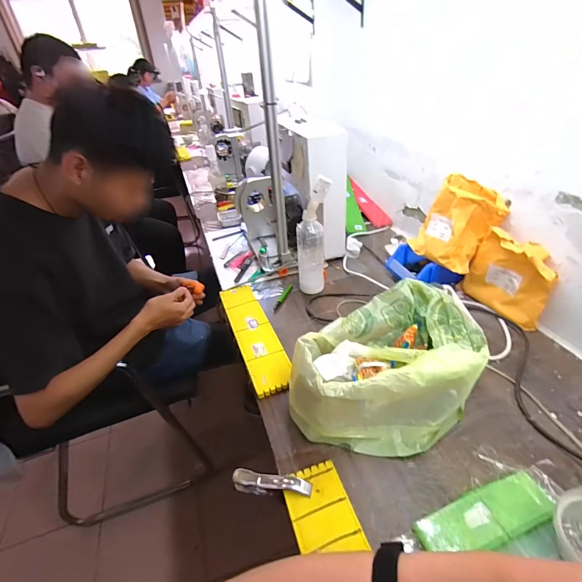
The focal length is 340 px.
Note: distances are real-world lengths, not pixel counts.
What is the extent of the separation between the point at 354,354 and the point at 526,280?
1.294 ft

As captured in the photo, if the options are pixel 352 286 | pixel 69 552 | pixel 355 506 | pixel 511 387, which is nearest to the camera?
pixel 355 506

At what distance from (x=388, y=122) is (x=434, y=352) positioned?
2.506 ft

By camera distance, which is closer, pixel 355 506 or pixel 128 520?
pixel 355 506

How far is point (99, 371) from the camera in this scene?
686 millimetres

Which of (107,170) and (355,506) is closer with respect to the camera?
(355,506)

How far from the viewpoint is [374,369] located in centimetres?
54.9

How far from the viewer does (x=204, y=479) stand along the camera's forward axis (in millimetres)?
1191

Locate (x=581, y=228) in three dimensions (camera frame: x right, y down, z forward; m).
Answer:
(0.498, -0.107, 0.582)

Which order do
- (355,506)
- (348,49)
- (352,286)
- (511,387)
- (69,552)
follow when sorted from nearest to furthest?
(355,506), (511,387), (352,286), (69,552), (348,49)

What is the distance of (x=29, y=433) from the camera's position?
0.84m

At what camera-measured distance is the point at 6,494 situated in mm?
1117

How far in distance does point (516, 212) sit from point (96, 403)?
1128 millimetres

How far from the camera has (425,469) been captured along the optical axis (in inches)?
19.24

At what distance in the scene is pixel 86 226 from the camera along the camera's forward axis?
76.4cm

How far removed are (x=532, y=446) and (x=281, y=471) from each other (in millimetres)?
378

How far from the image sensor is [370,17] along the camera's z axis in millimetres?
992

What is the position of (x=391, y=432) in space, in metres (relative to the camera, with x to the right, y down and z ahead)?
(0.154, 0.218, 0.522)

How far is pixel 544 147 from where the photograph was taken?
61.5 cm

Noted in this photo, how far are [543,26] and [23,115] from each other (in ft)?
5.69

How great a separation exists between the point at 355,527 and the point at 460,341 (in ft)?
1.04

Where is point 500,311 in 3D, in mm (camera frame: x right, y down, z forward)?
(456, 44, 739)

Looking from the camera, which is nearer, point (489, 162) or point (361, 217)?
point (489, 162)
